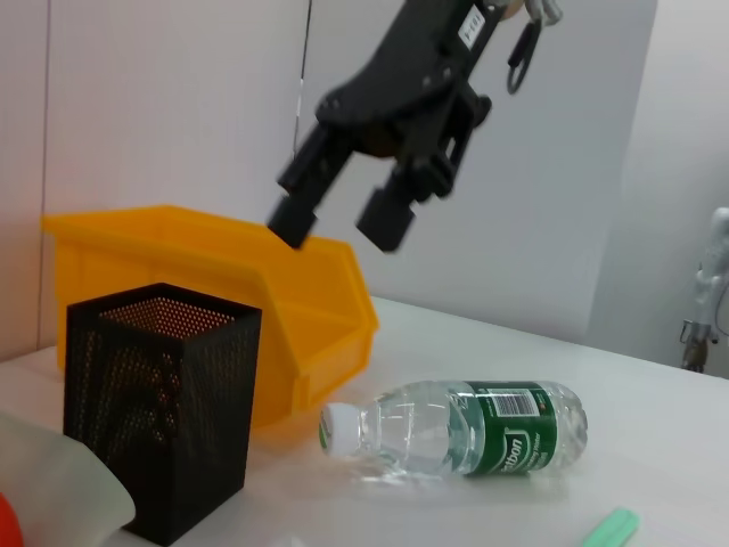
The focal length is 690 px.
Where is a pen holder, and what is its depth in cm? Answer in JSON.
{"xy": [161, 356], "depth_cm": 32.8}
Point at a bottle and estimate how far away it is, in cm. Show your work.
Position in the image: (426, 427)
Endpoints: (319, 428), (587, 428)
Size in pixels = 587 - 319 = 268 px
Physical size: about 18.2 cm
Depth = focal length * physical size / size in pixels = 690 * 18.2 / 268 = 46.9 cm
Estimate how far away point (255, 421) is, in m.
0.457
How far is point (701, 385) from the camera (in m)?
0.723
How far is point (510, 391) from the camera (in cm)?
46.3
